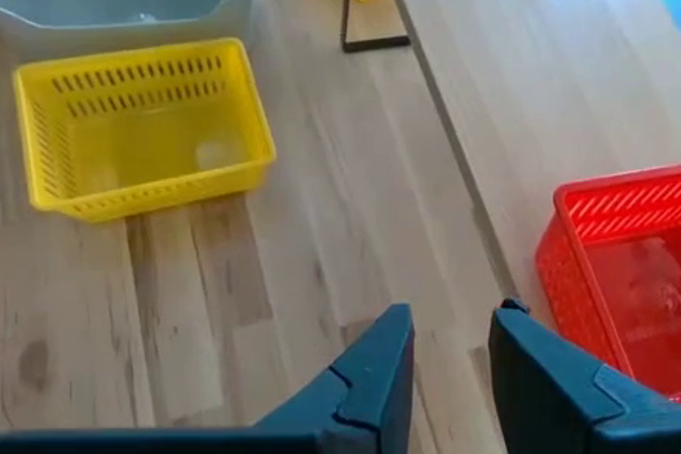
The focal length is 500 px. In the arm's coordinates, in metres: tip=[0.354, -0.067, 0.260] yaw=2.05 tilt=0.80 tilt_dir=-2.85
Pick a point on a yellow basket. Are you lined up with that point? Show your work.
Yellow basket: at (145, 131)
Where the gripper would land if it went straight down: (349, 420)
Gap right in the image ≈ -0.177 m
Gap up in the image ≈ 0.217 m
Image right, in the arm's axes = (cos(yaw), sin(yaw)) = (cos(2.05), sin(2.05)) = (-0.461, 0.887)
Image up, in the arm's axes = (-sin(yaw), cos(yaw)) = (-0.887, -0.461)
Move = gap right × image right + gap up × image up = -0.177 × (-0.461, 0.887) + 0.217 × (-0.887, -0.461) = (-0.111, -0.257) m
Target = tip + move = (0.354, -0.067) + (-0.111, -0.257) = (0.243, -0.324) m
Length of the move = √((-0.111)² + (-0.257)²) = 0.280 m
Lined up (within 0.02 m)? 0.280 ≥ 0.02, so no
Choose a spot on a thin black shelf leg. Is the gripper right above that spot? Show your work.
Thin black shelf leg: at (395, 42)
Where the gripper would land if it went straight down: (349, 420)
Gap right in the image ≈ 0.027 m
Gap up in the image ≈ 0.353 m
Image right, in the arm's axes = (cos(yaw), sin(yaw)) = (cos(2.05), sin(2.05)) = (-0.461, 0.887)
Image up, in the arm's axes = (-sin(yaw), cos(yaw)) = (-0.887, -0.461)
Move = gap right × image right + gap up × image up = 0.027 × (-0.461, 0.887) + 0.353 × (-0.887, -0.461) = (-0.326, -0.139) m
Target = tip + move = (0.354, -0.067) + (-0.326, -0.139) = (0.028, -0.206) m
Length of the move = √((-0.326)² + (-0.139)²) = 0.354 m
Lined up (within 0.02 m)? 0.354 ≥ 0.02, so no
